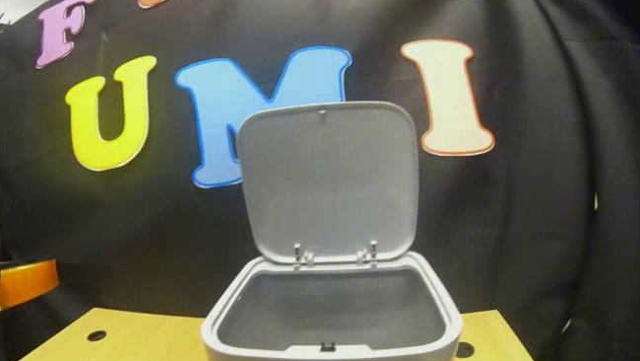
What depth does the camera see the surface at (204, 29) at? A rough figure will do. Write numbers in words.
Answer:
Twenty-four inches.
Is the surface at (429, 269) set back farther from the camera than the surface at (521, 332)? (Y/N)
Answer:
N.
Find the distance between the surface at (115, 235) and the camera. A rough figure will do. Write numbers in words.
Answer:
Twenty-five inches.
I'd like to know the distance between the surface at (342, 59) and the surface at (521, 332). A rough figure will do. Write numbers in words.
Answer:
Thirty-three inches.
